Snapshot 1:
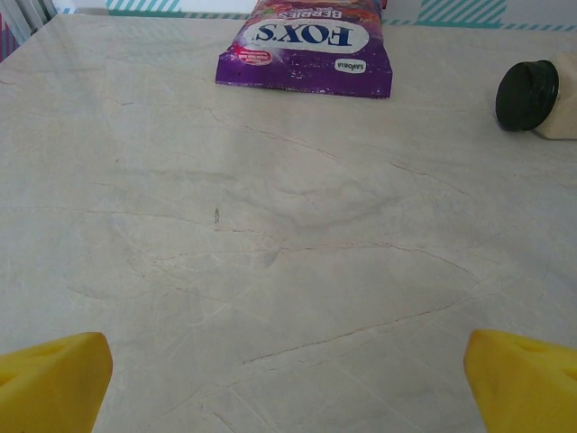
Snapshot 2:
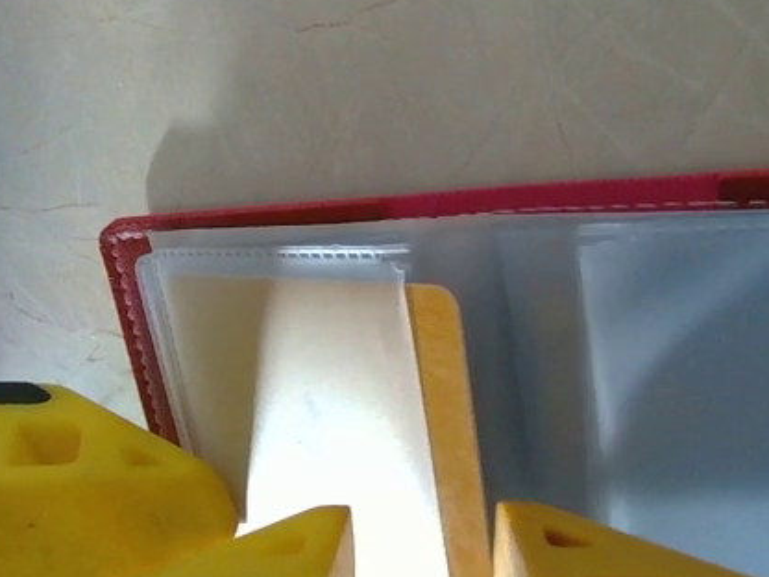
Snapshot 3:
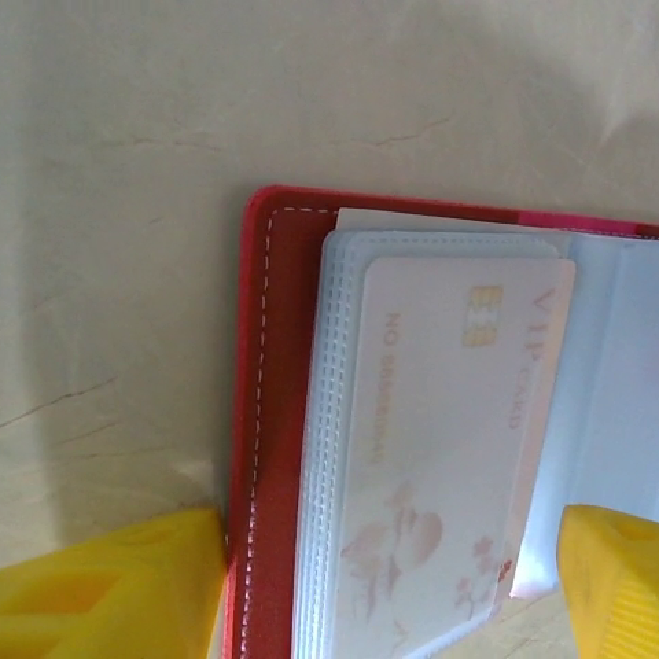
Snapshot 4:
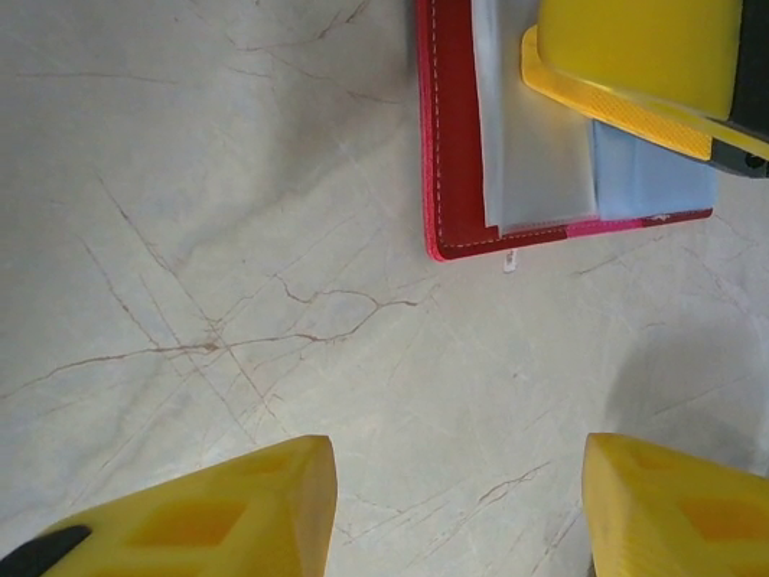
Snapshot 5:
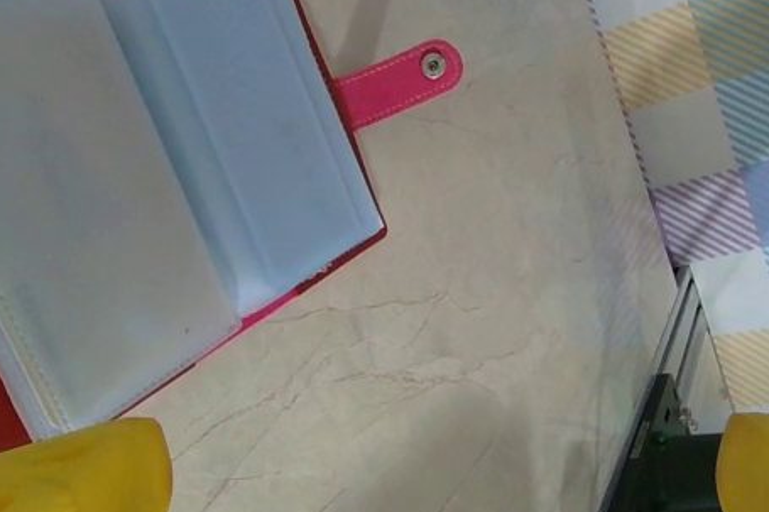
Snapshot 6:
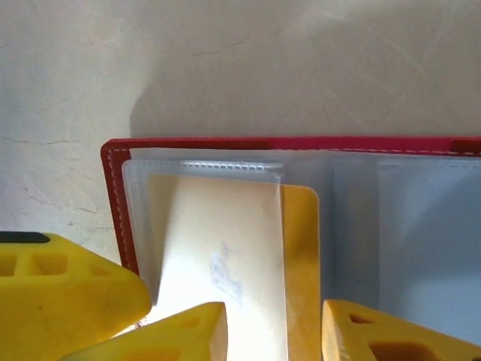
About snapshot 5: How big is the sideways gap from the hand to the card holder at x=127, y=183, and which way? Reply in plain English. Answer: In the left-right direction, the card holder at x=127, y=183 is displaced from the claw by 7.6 centimetres left.
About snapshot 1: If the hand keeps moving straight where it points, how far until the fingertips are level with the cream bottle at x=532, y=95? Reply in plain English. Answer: Along where the gripper points, the separation between its tips and the cream bottle at x=532, y=95 is 16.6 centimetres.
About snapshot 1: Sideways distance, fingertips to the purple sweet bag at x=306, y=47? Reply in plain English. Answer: The sideways correction needed to align the end effector with the purple sweet bag at x=306, y=47 is 1.8 centimetres right.
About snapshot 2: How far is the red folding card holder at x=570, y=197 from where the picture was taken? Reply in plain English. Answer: In camera coordinates, the red folding card holder at x=570, y=197 has a depth of 9.2 centimetres.
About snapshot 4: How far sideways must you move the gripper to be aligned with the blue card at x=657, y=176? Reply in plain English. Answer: The sideways correction needed to align the end effector with the blue card at x=657, y=176 is 7.2 centimetres right.
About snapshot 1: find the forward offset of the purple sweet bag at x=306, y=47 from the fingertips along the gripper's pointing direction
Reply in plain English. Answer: The remaining forward travel before the fingers are even with the purple sweet bag at x=306, y=47 is 23.8 centimetres.
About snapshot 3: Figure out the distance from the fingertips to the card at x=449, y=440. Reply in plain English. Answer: The distance separating the card at x=449, y=440 from the fingertips is 2.0 centimetres.
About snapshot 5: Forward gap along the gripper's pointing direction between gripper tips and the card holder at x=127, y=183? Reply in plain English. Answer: For the fingertips to be even with the card holder at x=127, y=183, the arm must advance 7.9 centimetres.
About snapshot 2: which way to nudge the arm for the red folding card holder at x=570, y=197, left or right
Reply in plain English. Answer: With respect to the fingers, the red folding card holder at x=570, y=197 is located on the right.
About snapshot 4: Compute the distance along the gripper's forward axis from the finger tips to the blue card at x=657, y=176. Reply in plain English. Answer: Along the gripper's pointing direction, the blue card at x=657, y=176 lies ahead of the fingertips by 12.5 centimetres.
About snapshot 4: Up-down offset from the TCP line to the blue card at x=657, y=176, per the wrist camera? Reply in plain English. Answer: To line the gripper up with the blue card at x=657, y=176 in its own frame, it must move 0.7 centimetres up.
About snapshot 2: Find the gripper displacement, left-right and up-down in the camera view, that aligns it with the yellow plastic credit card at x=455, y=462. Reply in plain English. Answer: The sideways and vertical offset from the gripper's axis to the yellow plastic credit card at x=455, y=462 is 0.4 centimetres right and 0.8 centimetres up.
